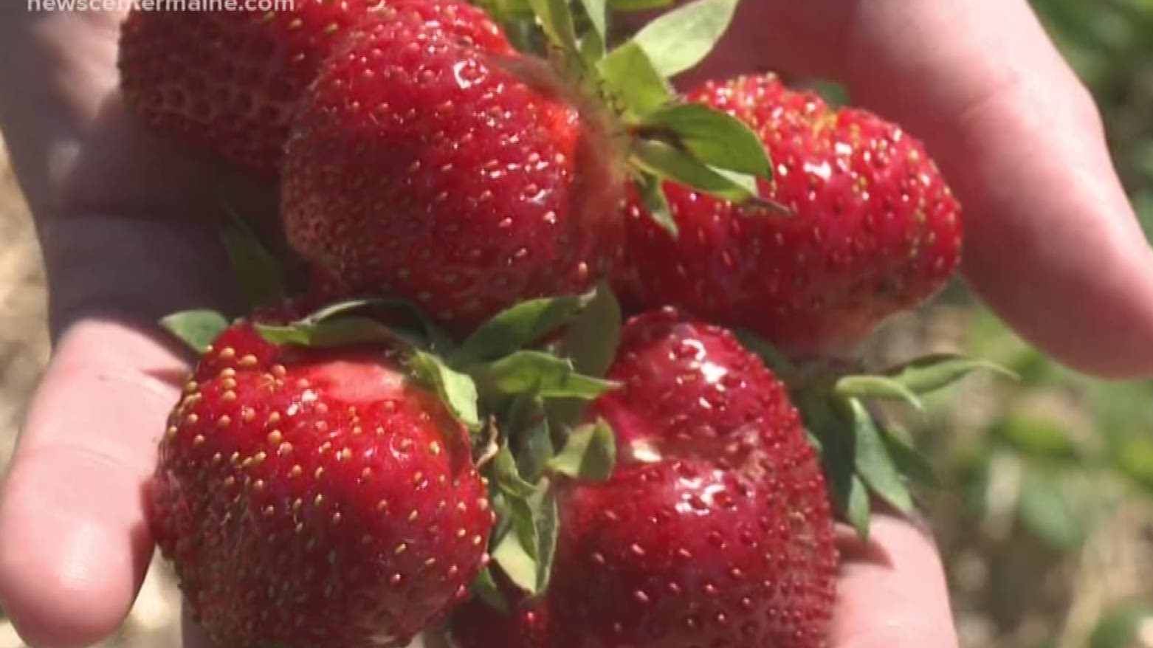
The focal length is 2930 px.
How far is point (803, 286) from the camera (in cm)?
30.8
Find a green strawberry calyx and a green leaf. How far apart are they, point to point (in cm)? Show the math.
Green strawberry calyx: pixel (475, 386), depth ≈ 28.5 cm
Green leaf: pixel (523, 526), depth ≈ 28.4 cm
Offset in the image plane ≈ 1.4 cm
Depth offset = 28.5 - 28.4 = 0.1 cm
Straight-line distance = sqrt(offset in the image plane^2 + depth offset^2) = sqrt(1.4^2 + 0.1^2) = 1.4 cm
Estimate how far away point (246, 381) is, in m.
0.277
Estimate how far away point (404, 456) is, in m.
0.272
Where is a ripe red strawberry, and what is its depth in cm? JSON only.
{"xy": [671, 556], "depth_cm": 28.5}
